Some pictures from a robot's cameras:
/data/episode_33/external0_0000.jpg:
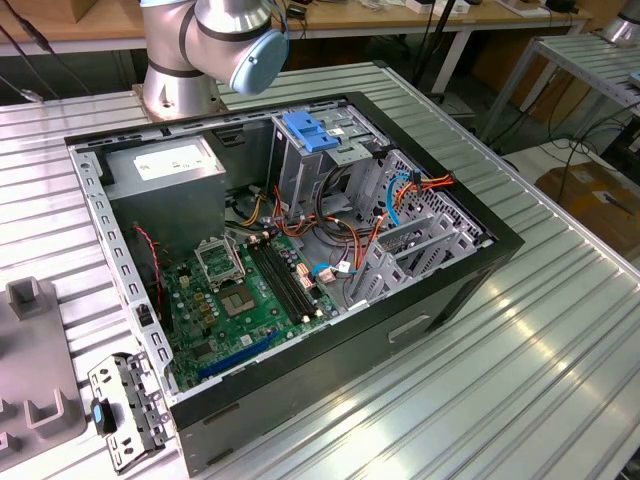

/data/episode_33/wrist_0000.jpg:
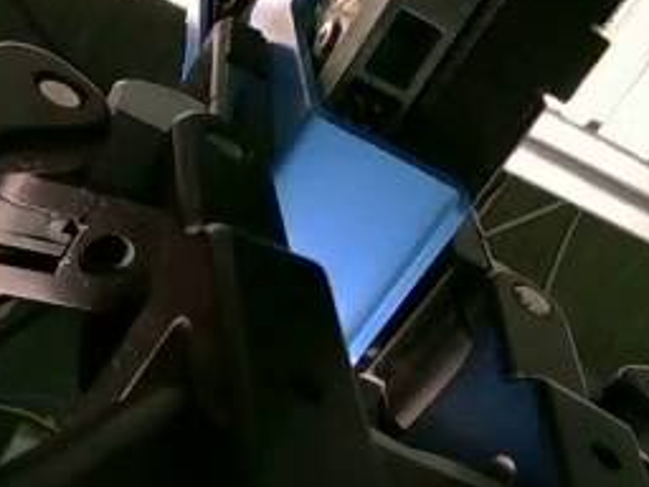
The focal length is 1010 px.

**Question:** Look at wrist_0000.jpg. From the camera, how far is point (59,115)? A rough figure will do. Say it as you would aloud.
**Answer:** One hundred four millimetres.

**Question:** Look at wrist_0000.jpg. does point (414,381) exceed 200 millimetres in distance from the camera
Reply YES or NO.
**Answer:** NO.

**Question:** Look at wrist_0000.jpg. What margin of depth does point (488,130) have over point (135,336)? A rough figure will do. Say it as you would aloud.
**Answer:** Twenty-eight millimetres.

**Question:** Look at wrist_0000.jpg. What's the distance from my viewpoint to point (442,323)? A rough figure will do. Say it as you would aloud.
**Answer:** One hundred thirty-two millimetres.

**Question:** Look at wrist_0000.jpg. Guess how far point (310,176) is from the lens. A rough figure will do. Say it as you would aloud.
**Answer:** One hundred twenty-four millimetres.

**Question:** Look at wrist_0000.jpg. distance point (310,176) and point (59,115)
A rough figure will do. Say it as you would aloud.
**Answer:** Thirty-four millimetres.

